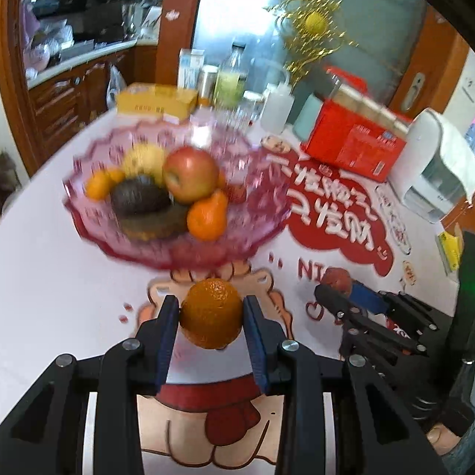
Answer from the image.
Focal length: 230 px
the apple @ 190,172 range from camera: 9.2 inches
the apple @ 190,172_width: 2.5 inches
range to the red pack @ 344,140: 15.6 inches
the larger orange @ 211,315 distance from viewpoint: 4.4 inches
